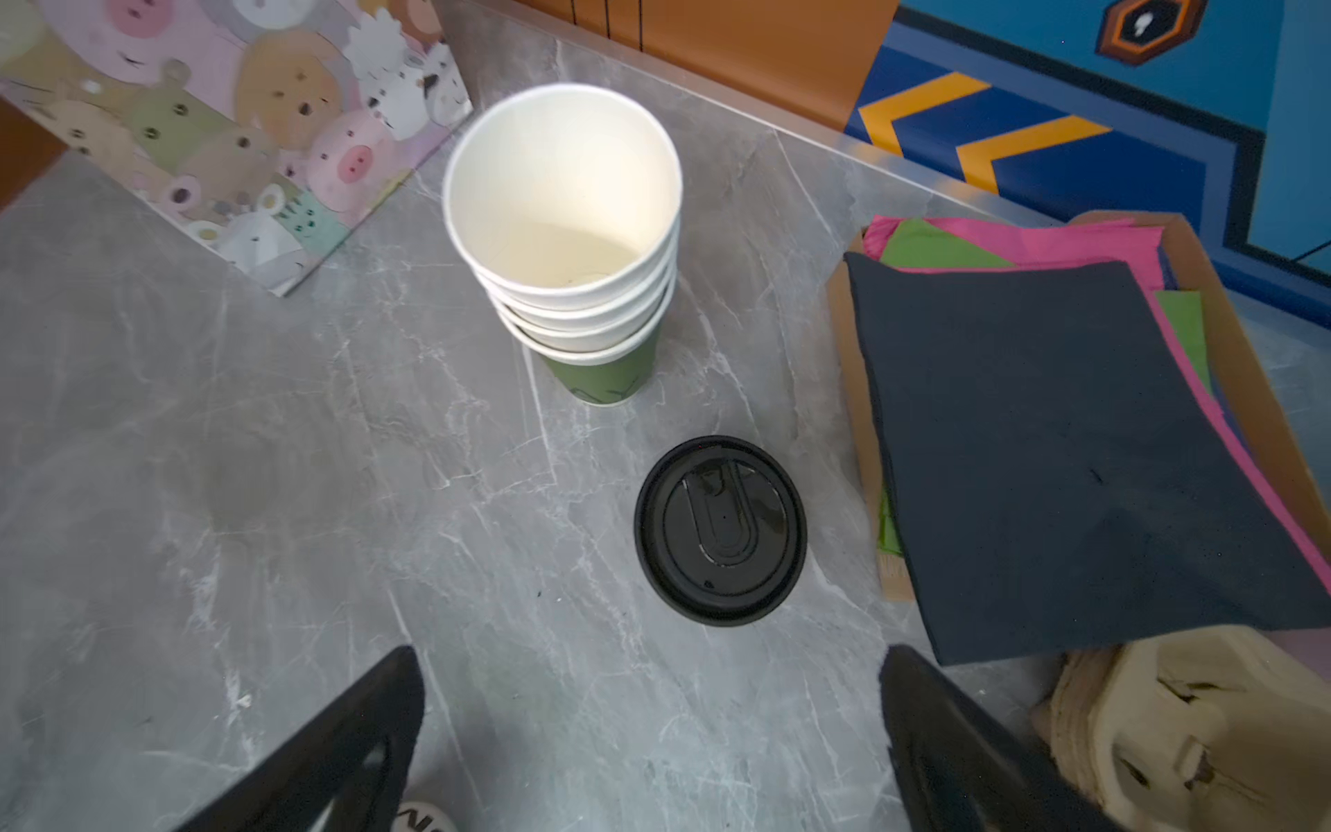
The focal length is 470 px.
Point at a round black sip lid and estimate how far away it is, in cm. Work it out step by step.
Location: (718, 518)
Endpoints: (635, 530), (805, 530)
Span in pixels = 805 - 635 = 170 px
Actual span ≈ 8.6 cm
Distance from the camera = focal length × actual span / span in pixels = 470 × 8.6 / 170 = 23.8 cm
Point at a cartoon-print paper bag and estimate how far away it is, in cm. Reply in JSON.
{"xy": [261, 114], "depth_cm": 26.9}
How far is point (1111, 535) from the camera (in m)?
0.234
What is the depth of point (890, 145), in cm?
40.1
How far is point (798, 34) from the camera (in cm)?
36.6
